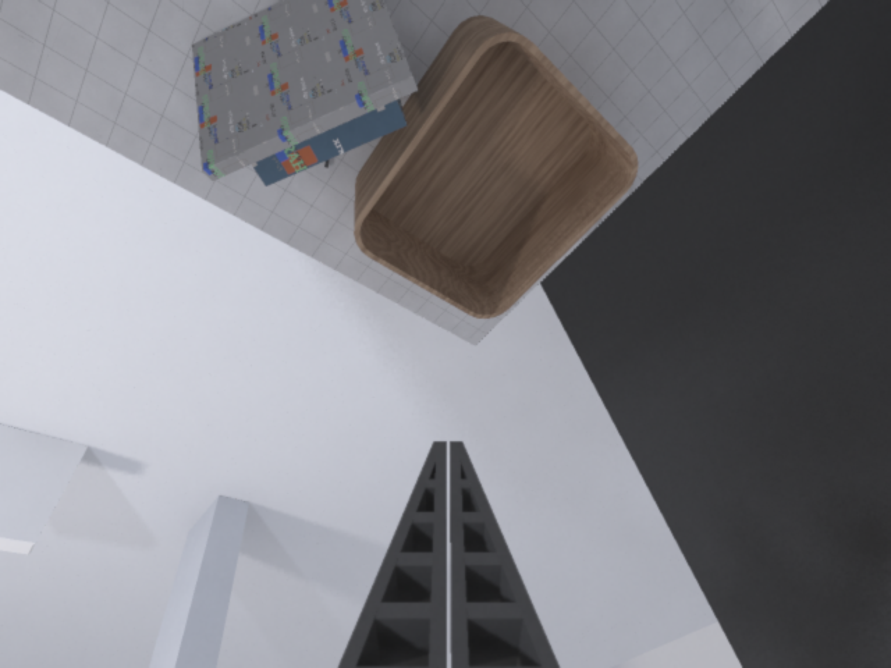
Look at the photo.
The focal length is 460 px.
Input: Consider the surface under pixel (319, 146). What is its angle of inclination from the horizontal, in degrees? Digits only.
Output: 0
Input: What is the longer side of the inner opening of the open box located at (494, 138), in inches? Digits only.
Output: 7.7
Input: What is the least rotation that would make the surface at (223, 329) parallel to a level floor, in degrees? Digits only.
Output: 0
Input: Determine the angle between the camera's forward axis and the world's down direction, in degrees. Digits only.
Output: 41
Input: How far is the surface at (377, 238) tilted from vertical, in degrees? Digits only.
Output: 0
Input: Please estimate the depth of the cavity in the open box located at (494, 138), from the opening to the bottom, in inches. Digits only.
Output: 3.7
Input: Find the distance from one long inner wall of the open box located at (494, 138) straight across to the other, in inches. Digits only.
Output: 6.5
